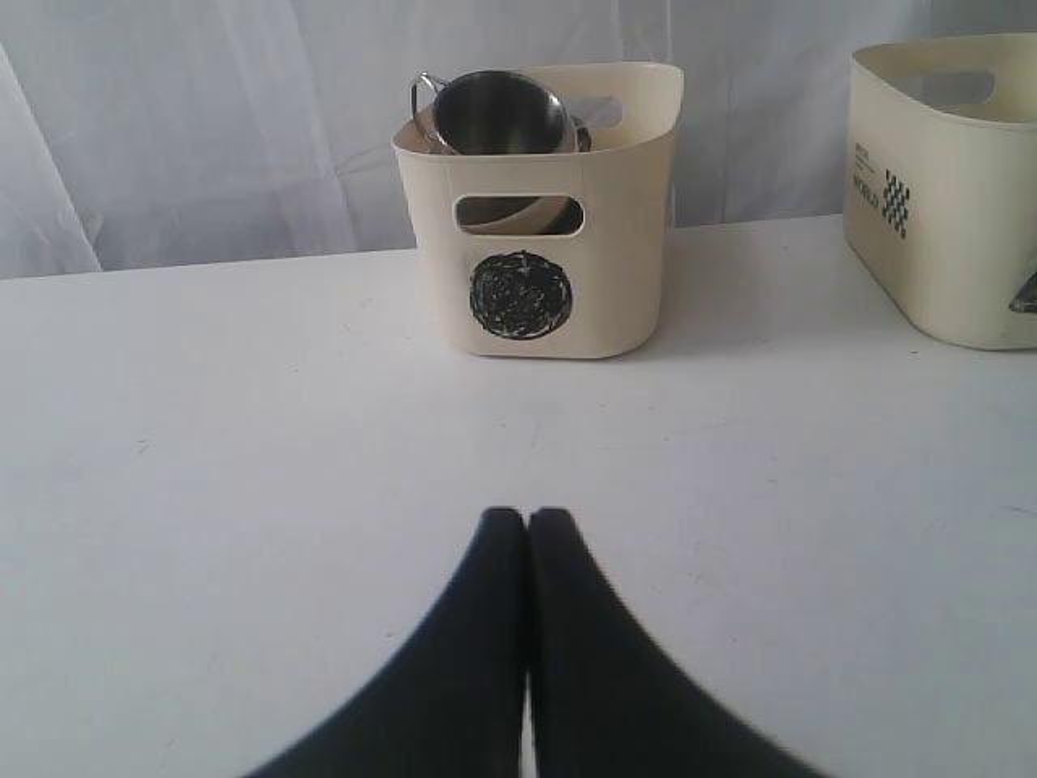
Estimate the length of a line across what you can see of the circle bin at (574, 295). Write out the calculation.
Physical size ≈ 15.5 cm
Opposite edges: (410, 210), (665, 210)
Apparent size = 665 − 410 = 255 px
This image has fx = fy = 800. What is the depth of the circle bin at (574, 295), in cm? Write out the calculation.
Distance = focal length × physical size / apparent size = 800 × 15.5 / 255 = 48.6 cm
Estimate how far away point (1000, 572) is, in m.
0.343
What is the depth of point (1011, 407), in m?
0.443
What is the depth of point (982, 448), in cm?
41.7
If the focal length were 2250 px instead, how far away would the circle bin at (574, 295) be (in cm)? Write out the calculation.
Distance = focal length × physical size / apparent size = 2250 × 15.5 / 255 = 136.8 cm
